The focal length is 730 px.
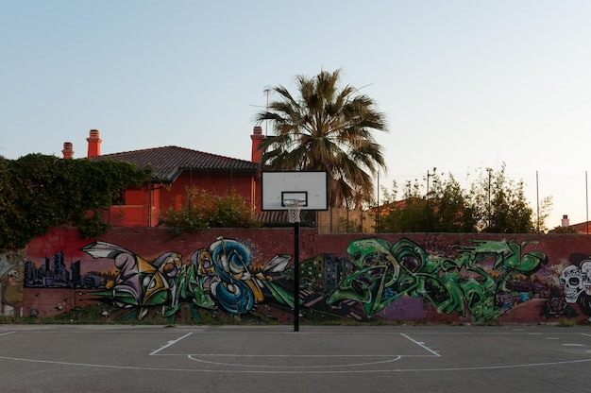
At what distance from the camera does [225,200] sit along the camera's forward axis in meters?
24.2

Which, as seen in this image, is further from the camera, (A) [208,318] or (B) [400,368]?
(A) [208,318]

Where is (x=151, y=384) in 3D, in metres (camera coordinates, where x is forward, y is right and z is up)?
(10.61, -2.10, -2.74)

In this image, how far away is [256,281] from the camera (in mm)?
23078

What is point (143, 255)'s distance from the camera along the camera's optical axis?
23125 mm

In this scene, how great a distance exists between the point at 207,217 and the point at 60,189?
4755 mm

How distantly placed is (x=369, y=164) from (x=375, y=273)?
654cm

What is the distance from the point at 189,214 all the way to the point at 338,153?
752cm

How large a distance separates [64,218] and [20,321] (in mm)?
3444

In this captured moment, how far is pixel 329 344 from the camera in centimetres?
1677

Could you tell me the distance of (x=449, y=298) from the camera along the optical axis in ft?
75.9

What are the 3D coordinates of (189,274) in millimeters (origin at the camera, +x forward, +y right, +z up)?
(23062, -3365, -2468)

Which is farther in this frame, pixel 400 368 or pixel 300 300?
pixel 300 300

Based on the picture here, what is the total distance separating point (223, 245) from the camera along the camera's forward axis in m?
23.3

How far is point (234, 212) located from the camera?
23797mm

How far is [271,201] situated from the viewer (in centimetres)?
2138

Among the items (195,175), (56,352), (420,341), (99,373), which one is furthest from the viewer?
(195,175)

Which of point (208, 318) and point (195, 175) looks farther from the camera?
point (195, 175)

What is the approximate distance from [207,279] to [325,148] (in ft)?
25.2

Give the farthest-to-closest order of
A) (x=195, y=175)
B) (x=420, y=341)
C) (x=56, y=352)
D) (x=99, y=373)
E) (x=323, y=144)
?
(x=195, y=175), (x=323, y=144), (x=420, y=341), (x=56, y=352), (x=99, y=373)

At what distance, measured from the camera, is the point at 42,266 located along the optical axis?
23.1 m

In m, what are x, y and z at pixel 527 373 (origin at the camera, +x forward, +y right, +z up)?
(11.91, 3.79, -2.90)

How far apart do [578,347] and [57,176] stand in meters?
16.1
